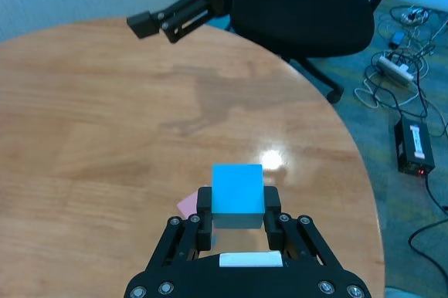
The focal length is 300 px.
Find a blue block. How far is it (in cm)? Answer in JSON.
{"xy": [239, 207], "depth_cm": 16.6}
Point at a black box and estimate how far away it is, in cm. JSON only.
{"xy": [413, 147], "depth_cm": 117.6}
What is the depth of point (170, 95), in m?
0.398
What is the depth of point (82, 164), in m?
0.329
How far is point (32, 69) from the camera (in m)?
0.423
